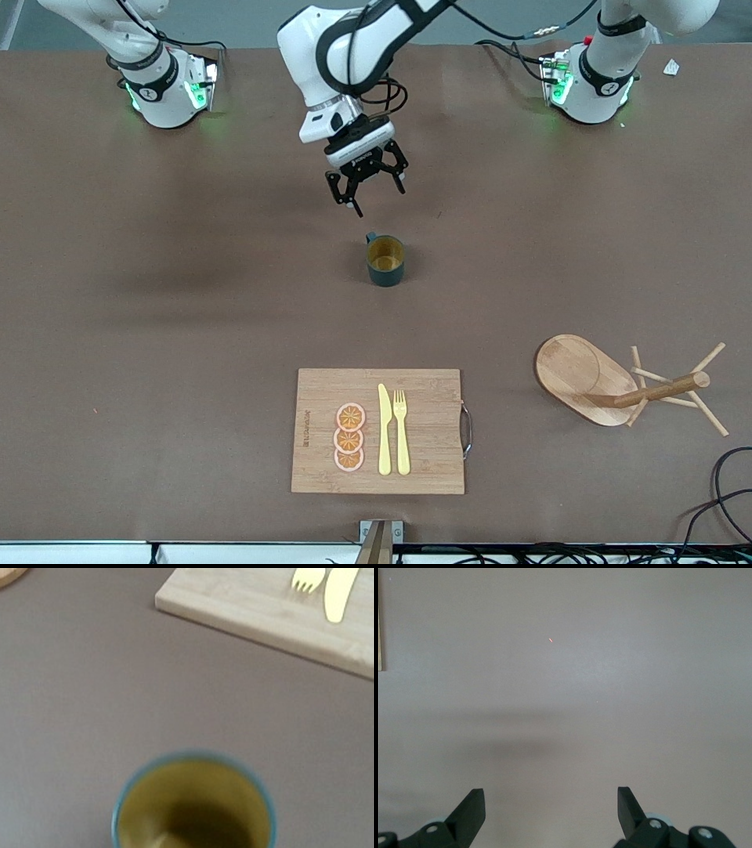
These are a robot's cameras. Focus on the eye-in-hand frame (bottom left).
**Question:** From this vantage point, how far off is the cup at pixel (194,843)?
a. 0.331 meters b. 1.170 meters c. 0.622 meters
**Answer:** a

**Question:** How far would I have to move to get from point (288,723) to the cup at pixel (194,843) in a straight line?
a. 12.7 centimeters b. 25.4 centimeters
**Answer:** a

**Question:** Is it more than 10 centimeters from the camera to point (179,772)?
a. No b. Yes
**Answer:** b

